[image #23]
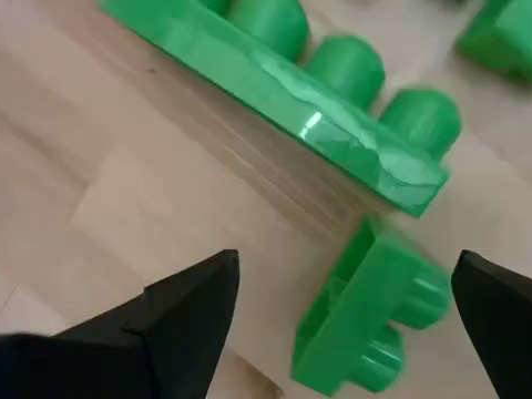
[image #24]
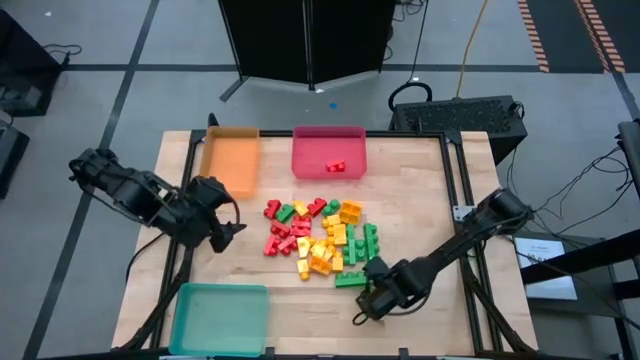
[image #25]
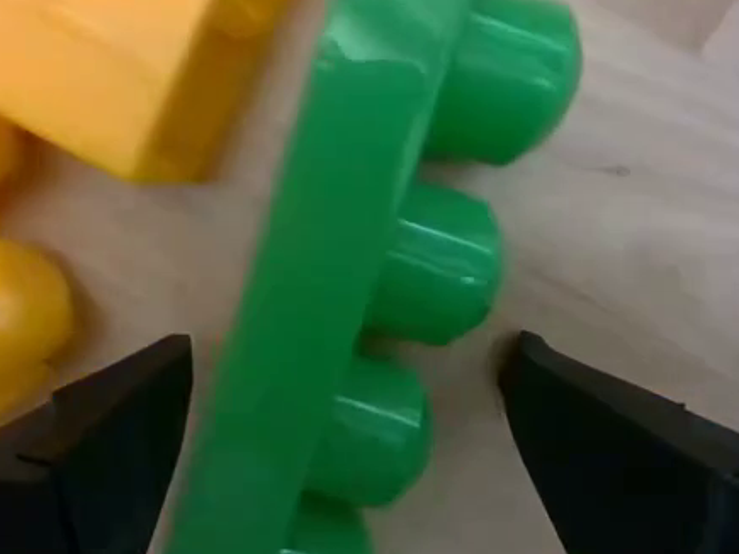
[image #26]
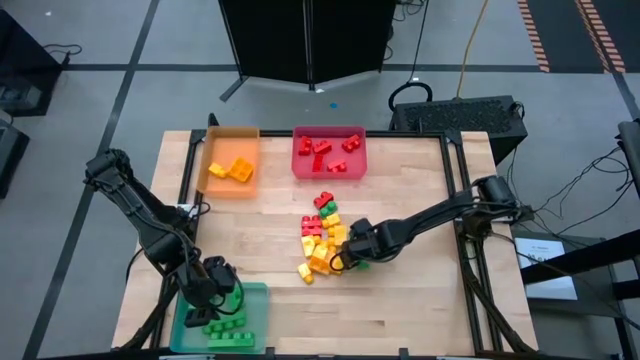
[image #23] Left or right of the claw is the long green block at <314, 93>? Easy: left.
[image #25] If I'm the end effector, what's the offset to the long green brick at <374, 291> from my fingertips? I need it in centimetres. Shift 0 centimetres right, 2 centimetres up and 2 centimetres back.
